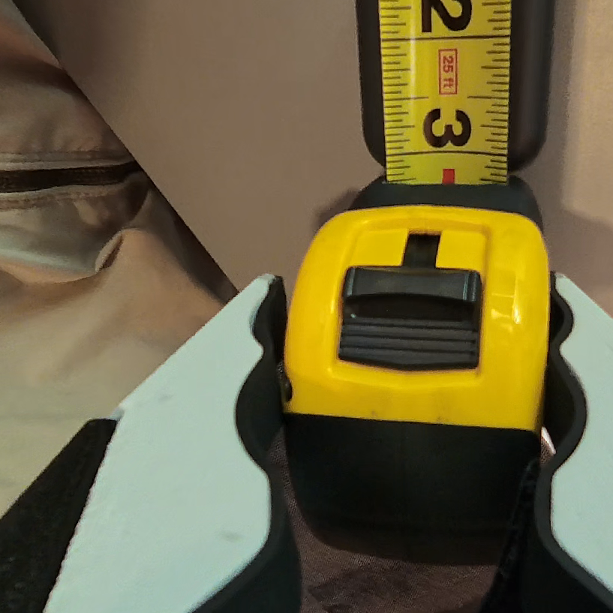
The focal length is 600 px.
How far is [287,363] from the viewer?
0.109 metres

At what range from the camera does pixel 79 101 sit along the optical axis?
26.4 centimetres

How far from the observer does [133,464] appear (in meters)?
0.088

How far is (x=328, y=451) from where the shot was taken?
10.8 cm

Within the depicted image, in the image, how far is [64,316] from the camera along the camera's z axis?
26.9 cm

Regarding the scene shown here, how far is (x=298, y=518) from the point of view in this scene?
1.710 metres
